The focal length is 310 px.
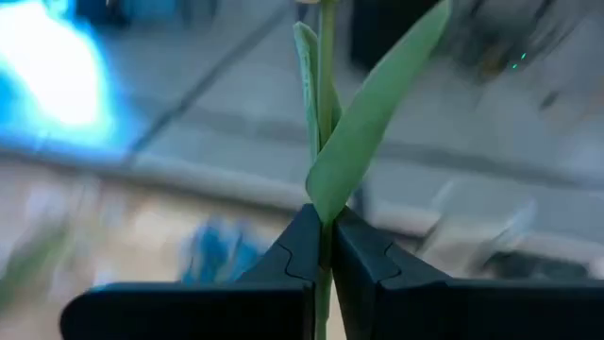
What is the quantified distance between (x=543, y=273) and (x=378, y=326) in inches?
12.71

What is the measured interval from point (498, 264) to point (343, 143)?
29.4 cm

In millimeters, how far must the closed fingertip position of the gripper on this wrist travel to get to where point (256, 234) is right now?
254

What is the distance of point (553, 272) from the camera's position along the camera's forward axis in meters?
0.290

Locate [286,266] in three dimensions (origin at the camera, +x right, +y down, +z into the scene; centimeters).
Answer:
(-0.3, 2.0, 6.3)

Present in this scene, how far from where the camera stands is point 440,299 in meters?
0.039

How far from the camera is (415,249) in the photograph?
31.6 centimetres

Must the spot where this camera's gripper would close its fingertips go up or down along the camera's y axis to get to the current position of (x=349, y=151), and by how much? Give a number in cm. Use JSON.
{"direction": "up", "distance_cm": 2.3}

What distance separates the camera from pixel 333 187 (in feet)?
0.312

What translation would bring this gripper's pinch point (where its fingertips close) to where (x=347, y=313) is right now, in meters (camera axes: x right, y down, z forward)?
(0.002, 0.020, -0.029)

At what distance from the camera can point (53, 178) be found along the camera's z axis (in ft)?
1.431

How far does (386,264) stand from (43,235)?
44.8cm

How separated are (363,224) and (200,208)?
329mm

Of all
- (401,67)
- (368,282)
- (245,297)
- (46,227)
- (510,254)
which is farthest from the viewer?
(46,227)

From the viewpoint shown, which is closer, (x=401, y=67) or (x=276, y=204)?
(x=401, y=67)

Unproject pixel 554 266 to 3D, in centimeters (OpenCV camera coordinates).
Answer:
(24.6, 9.7, 29.5)

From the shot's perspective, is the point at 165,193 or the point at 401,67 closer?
the point at 401,67

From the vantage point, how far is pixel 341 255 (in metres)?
0.084

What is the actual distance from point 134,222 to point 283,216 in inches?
7.17

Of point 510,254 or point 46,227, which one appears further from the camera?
point 46,227

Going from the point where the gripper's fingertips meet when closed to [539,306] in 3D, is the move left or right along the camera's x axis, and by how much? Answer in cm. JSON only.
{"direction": "right", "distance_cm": 1.7}

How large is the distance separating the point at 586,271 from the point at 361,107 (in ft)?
1.132

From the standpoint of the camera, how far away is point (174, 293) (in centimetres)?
3.4

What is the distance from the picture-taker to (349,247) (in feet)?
0.249

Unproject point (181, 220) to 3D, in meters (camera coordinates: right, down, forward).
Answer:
(-0.143, 0.065, 0.370)

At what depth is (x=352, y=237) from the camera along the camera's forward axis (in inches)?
3.06

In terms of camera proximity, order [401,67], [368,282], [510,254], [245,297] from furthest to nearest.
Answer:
[510,254] → [401,67] → [368,282] → [245,297]
